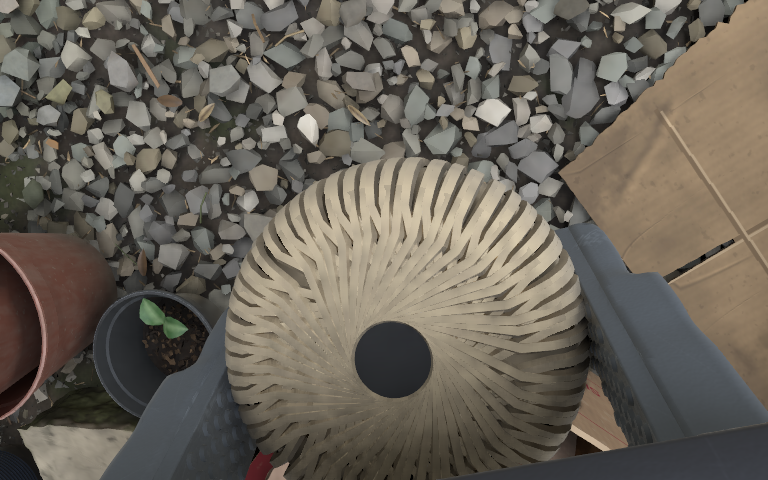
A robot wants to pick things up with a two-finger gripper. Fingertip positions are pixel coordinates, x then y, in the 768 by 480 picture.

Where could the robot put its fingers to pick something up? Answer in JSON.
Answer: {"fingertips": [[40, 100], [69, 132]]}

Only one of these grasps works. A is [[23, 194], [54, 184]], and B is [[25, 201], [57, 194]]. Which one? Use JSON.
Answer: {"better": "A", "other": "blocked"}

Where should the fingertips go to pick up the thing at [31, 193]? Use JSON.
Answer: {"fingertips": [[10, 200], [69, 182]]}

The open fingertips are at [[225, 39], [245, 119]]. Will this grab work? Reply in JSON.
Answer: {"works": true}

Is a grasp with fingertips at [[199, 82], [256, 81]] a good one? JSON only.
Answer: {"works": true}

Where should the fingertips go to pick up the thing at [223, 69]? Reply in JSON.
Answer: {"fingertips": [[223, 110], [233, 53]]}

